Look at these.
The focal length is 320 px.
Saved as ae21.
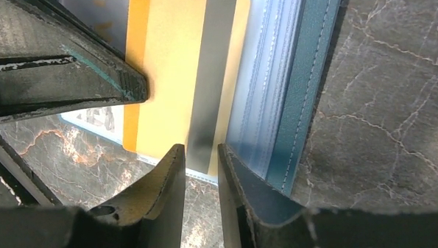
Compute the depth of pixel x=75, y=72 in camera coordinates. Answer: 14.2 centimetres
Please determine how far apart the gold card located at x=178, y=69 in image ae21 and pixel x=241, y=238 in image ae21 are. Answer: 10.4 centimetres
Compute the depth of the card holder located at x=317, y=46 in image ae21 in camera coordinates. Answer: 13.0 centimetres
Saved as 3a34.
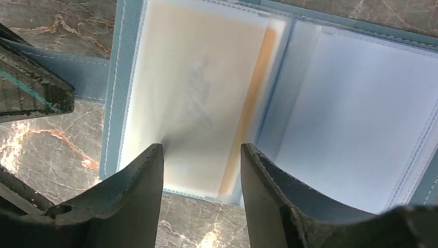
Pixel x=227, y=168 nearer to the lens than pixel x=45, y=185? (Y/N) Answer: Y
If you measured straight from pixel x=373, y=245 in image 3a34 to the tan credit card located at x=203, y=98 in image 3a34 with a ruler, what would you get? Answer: 11.1 centimetres
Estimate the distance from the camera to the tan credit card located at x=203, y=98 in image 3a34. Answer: 14.5 centimetres
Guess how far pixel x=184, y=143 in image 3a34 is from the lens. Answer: 15.4 centimetres
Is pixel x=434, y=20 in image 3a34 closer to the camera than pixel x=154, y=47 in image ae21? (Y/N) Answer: Y
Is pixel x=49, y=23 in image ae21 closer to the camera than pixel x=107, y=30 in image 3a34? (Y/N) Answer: Y
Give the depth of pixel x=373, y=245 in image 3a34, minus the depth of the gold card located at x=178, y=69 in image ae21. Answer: -11.2 centimetres
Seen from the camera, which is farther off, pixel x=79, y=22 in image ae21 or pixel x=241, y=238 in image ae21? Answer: pixel x=79, y=22 in image ae21
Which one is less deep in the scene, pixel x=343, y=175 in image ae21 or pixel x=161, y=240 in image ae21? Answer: pixel x=161, y=240 in image ae21
